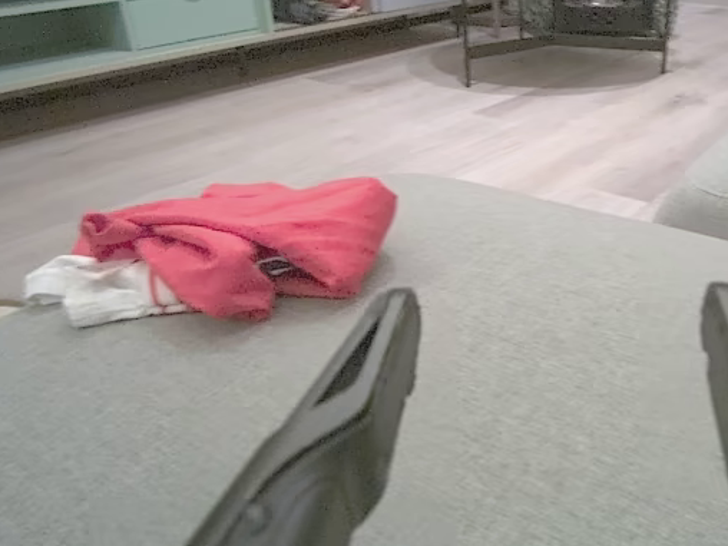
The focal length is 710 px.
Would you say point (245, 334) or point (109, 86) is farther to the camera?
point (109, 86)

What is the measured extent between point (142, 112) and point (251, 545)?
7.329 ft

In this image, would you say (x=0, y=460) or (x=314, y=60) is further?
(x=314, y=60)

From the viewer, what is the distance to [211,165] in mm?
1746

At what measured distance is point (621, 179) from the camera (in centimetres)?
145.0

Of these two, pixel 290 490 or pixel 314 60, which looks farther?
pixel 314 60

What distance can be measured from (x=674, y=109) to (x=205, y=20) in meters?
1.362

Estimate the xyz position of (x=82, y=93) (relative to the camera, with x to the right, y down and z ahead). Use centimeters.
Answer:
(-83.8, -55.1, 237.8)

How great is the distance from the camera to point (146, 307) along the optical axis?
1.518 ft

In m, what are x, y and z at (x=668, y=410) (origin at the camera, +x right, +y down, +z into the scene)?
(0.136, 0.064, 0.309)

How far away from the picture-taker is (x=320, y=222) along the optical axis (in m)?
0.429

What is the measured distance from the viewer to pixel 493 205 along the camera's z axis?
0.547m

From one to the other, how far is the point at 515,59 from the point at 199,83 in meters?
1.043

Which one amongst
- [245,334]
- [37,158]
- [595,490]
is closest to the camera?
[595,490]

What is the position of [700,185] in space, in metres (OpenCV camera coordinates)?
(0.330, -0.083, 0.655)

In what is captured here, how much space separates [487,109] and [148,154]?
0.869 meters

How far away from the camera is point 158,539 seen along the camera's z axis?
315 millimetres

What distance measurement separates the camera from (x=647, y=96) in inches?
77.01

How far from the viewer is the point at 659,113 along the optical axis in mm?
1803

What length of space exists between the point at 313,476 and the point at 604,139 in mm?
1740

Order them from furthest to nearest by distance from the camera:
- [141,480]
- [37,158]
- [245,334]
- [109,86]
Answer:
[109,86], [37,158], [245,334], [141,480]

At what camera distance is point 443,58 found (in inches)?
99.78

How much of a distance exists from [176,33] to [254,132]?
413 mm
